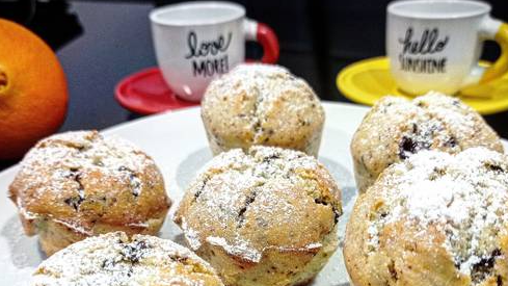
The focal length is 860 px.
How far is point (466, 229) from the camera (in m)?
0.291
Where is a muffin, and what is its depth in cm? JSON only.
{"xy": [456, 268], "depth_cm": 28.6}
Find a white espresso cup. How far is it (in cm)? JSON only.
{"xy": [446, 44], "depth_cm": 45.9}
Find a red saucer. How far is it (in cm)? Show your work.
Location: (149, 94)
Endpoints: (115, 86), (197, 104)
Size in pixels = √((197 − 115)² + (104 − 86)²) = 84 px
Actual size ≈ 5.0 cm
Depth = focal length × actual size ÷ size in pixels = 860 × 5.0 ÷ 84 = 51.2 cm
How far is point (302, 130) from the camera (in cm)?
39.2
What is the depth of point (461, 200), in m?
0.294
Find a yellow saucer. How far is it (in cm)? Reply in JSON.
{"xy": [382, 83], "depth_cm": 50.3}
